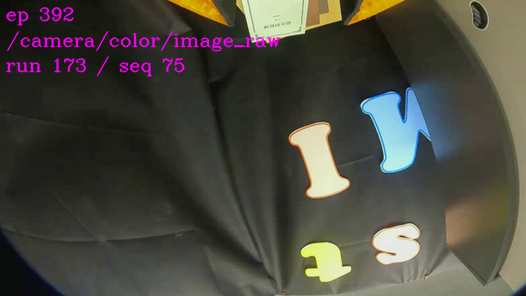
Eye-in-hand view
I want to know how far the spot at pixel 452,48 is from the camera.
about 203 millimeters
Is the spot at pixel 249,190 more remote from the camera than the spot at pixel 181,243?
yes
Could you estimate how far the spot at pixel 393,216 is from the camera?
about 676 millimeters
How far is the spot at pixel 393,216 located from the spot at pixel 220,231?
about 646 millimeters
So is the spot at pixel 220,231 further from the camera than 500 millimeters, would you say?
yes
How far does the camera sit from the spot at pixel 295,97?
about 774 millimeters
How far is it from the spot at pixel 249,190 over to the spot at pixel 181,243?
about 349 millimeters
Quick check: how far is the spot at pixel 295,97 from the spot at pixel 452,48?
about 599 millimeters
